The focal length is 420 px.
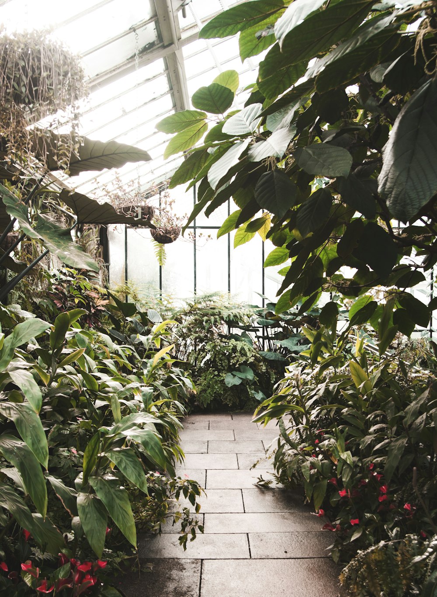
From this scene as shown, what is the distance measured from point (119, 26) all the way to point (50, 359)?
9.66 ft

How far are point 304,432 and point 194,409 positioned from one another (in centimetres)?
290

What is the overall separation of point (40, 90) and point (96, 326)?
1.91 meters

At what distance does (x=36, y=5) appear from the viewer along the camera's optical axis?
2553mm

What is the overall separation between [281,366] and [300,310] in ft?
17.9

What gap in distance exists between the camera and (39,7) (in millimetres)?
2576

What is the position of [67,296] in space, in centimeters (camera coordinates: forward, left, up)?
(360, 129, 1)

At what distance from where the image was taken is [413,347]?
3.14m

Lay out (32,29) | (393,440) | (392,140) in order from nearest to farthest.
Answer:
(392,140)
(393,440)
(32,29)

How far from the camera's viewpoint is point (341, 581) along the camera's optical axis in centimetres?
138

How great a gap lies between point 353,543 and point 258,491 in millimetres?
925

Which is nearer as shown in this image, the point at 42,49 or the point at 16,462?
the point at 16,462

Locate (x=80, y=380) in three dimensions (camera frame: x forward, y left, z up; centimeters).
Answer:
(183, 60, -36)

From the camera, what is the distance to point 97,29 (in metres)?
3.28

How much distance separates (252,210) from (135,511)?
6.44ft

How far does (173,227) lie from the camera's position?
15.1 feet

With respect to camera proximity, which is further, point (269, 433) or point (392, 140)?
point (269, 433)

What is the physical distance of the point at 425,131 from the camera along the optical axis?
1.10 ft

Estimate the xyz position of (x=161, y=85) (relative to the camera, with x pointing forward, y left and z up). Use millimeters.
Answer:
(4512, 617, 2289)

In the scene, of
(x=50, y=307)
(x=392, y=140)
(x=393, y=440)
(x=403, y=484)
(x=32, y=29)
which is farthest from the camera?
(x=50, y=307)

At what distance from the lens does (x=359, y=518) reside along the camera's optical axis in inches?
76.2

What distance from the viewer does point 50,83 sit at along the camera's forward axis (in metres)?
2.46

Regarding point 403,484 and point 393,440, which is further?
point 403,484
